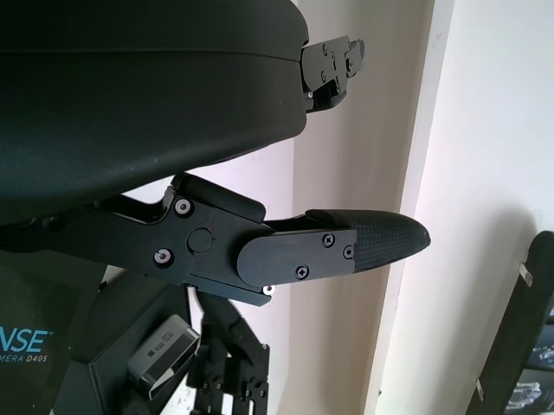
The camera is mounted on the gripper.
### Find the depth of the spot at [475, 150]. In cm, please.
around 62.8 centimetres

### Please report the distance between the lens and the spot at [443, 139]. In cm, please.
around 62.8 centimetres

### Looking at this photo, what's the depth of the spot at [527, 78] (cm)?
around 56.7 centimetres

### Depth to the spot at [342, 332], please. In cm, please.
around 89.7 centimetres

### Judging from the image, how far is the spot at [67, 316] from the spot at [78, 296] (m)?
around 0.009 metres

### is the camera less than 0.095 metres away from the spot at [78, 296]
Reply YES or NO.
NO

